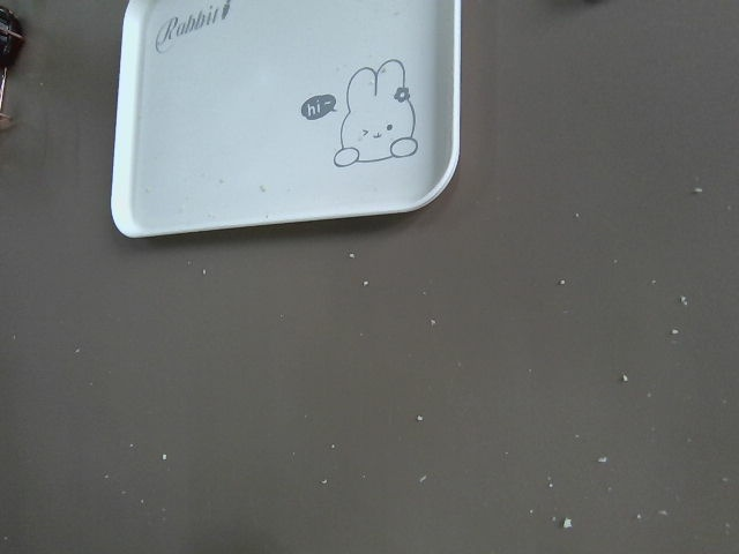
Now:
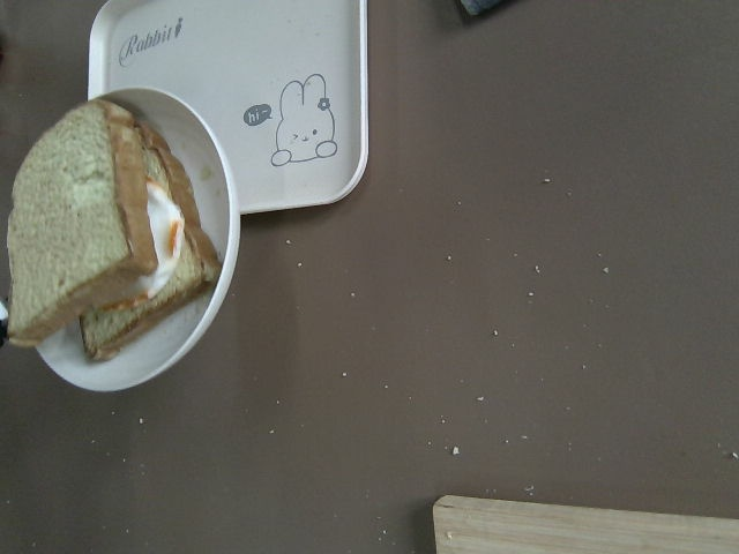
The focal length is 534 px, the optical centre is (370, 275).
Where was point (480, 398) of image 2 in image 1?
[603, 459]
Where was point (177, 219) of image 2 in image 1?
moved
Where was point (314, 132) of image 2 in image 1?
[389, 127]
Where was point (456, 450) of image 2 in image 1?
[568, 523]
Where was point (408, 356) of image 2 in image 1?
[504, 400]
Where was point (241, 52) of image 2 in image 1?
[301, 35]
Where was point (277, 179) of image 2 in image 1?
[341, 182]
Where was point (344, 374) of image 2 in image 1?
[420, 418]
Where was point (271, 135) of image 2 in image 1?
[335, 131]
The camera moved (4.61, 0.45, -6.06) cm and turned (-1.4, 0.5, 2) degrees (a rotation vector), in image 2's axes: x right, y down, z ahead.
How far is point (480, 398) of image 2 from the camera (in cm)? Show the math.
In image 1: (603, 459)
Lens distortion: small
Corrected for the turn = (603, 459) rotated by (1.4, -0.5, -2) degrees = (602, 436)
Disparity in x = 602 - 480 = 122 px
Pixels from centre = 602 - 370 = 232 px
Depth = (focal length * move right - pixels from centre * move ahead) / disparity = (534 * 4.61 - 232 * (-6.06)) / 122 = (2461.74 - (-1405.92)) / 122 = 3867.66 / 122 = 31.7 cm
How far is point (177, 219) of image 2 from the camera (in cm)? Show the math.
In image 1: it moved, so can't triangulate
Depth by eye ≈ 31.9 cm
